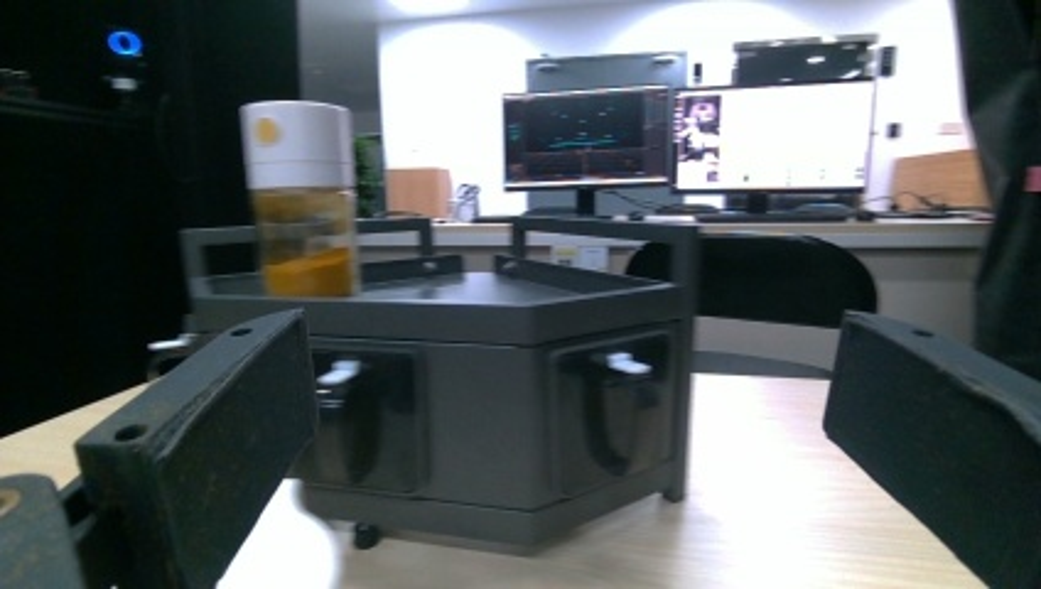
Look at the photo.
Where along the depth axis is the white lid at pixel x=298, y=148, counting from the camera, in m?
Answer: About 0.253m.
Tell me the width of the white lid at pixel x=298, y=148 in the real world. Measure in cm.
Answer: About 5.0cm.
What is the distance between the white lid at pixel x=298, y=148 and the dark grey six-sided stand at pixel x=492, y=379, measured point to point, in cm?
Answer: About 14.5cm.
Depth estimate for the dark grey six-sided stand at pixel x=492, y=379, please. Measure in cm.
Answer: About 21.7cm.
